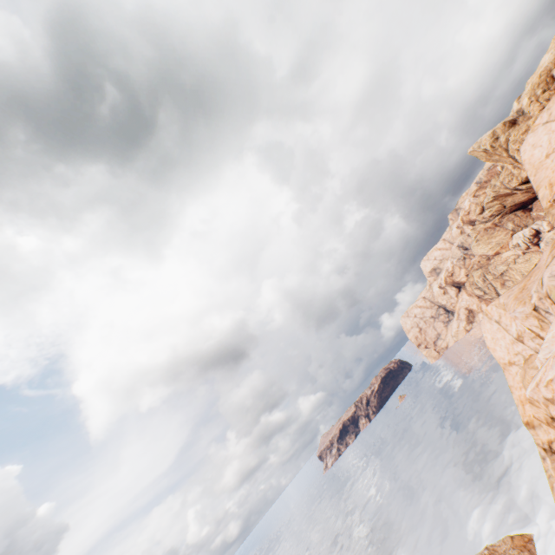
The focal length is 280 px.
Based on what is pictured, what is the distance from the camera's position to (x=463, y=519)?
45156 millimetres

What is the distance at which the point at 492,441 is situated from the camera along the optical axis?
176ft

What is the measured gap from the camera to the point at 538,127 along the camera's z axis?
27.7 metres

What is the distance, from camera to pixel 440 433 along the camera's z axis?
255 feet

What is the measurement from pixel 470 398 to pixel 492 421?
20072mm

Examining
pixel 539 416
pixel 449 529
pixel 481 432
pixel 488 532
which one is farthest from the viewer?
pixel 481 432

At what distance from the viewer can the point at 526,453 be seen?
43.6m

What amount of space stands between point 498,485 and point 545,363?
48015mm

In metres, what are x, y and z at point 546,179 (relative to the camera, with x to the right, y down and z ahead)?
(24.36, -8.83, 25.11)

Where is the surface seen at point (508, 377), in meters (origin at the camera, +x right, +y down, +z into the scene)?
(28.89, 12.52, 34.69)

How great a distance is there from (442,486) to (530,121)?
320 ft

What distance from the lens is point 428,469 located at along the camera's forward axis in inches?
2667

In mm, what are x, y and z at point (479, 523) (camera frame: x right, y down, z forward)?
(30350, 36849, 41594)

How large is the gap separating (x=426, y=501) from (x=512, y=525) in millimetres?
26252

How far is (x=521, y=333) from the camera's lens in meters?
30.2

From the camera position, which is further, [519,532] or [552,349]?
[519,532]

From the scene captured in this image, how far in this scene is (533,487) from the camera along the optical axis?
125ft

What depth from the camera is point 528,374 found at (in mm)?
29516

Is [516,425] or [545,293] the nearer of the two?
[545,293]

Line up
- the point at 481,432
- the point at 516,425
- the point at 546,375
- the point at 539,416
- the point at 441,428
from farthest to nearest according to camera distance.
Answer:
the point at 441,428 → the point at 481,432 → the point at 516,425 → the point at 539,416 → the point at 546,375

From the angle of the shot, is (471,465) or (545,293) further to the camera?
(471,465)

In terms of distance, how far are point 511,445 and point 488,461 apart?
206 inches

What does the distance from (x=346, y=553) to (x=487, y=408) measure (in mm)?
53155
